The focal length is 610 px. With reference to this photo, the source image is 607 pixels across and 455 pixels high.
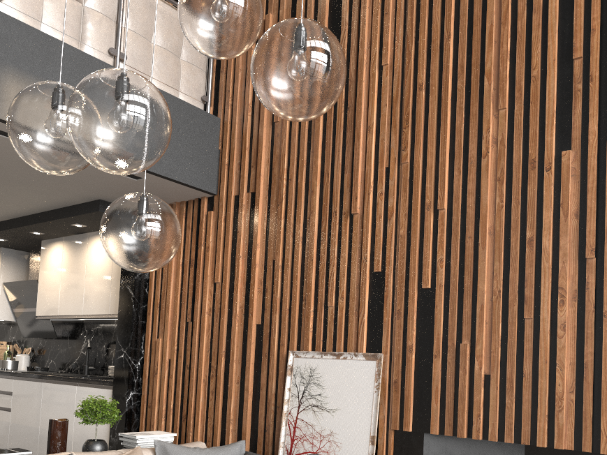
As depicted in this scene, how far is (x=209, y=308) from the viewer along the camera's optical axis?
183 inches

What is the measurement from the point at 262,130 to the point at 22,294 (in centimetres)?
380

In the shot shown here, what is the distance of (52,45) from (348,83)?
1.84 metres

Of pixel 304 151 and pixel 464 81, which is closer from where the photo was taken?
pixel 464 81

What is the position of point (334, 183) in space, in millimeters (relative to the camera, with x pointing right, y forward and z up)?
(203, 4137, 285)

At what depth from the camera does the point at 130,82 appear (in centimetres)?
142

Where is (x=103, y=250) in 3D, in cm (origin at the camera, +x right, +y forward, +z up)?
(-188, 579, -22)

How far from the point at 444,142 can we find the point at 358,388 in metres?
1.53

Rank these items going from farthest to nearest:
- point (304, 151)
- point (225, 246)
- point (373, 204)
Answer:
point (225, 246)
point (304, 151)
point (373, 204)

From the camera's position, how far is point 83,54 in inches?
160

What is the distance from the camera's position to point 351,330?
3.80 m

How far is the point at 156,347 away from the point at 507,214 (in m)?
2.94

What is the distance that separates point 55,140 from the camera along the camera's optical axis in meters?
1.59

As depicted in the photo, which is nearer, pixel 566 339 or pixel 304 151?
pixel 566 339

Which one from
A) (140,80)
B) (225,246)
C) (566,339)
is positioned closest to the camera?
(140,80)

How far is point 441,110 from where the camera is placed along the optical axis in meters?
3.73

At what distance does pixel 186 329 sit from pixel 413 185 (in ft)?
7.06

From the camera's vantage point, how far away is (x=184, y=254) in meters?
4.96

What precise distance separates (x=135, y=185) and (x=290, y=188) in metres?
1.22

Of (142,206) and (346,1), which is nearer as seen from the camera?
(142,206)

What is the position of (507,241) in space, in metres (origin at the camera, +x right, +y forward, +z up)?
(1.10, 3.34, -0.08)

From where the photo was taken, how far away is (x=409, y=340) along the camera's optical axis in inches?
139

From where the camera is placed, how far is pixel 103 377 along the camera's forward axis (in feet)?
19.5
